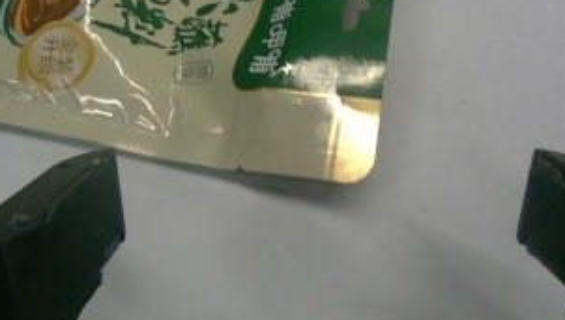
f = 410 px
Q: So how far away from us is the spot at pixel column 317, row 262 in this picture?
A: about 12.7 centimetres
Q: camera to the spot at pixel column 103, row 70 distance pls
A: about 15.0 centimetres
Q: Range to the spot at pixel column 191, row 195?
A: about 13.8 centimetres
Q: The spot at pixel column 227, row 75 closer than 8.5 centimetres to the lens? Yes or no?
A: no
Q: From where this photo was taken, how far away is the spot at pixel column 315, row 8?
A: about 13.9 centimetres
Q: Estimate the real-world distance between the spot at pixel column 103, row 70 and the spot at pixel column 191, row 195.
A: about 5.9 centimetres
